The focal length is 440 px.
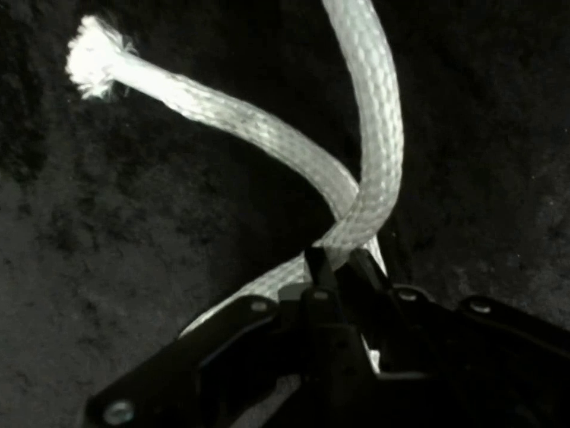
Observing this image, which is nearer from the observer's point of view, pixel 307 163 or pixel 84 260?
pixel 307 163

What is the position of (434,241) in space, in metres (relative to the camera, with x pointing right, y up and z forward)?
(0.063, -0.012, 0.190)

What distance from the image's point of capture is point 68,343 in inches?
7.68

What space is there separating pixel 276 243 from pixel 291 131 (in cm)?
5.0

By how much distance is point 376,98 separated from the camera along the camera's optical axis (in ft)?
0.451

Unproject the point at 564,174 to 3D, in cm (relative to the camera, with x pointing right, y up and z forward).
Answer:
(11.4, 1.6, 18.5)

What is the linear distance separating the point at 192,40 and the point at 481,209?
136 mm

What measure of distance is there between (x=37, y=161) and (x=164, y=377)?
12.8 centimetres

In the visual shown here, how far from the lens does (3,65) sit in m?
0.167

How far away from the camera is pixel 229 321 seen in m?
0.112

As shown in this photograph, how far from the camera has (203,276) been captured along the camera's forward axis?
0.624 feet

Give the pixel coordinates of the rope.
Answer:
(382,119)

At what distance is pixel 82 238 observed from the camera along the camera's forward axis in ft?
0.604

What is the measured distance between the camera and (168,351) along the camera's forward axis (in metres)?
0.100

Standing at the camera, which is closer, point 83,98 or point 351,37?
point 351,37

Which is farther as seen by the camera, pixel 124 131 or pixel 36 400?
pixel 36 400

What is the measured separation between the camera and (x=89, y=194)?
180mm

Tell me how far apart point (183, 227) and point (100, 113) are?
0.057m
